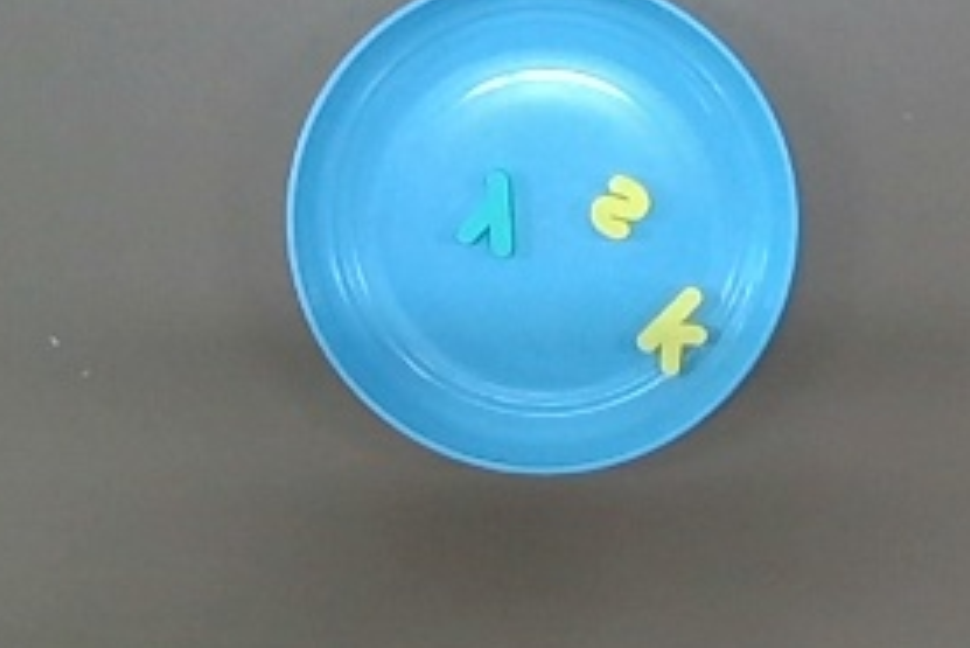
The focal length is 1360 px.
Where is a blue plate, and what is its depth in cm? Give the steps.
Location: (544, 194)
Edge pixels: (288, 220), (796, 220)
Apparent span = 796 − 288 = 508 px
Actual span ≈ 19.7 cm
Distance from the camera = focal length × actual span / apparent span = 1360 × 19.7 / 508 = 52.7 cm
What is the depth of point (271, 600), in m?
0.57
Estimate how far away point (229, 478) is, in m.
0.56
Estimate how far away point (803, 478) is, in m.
0.57
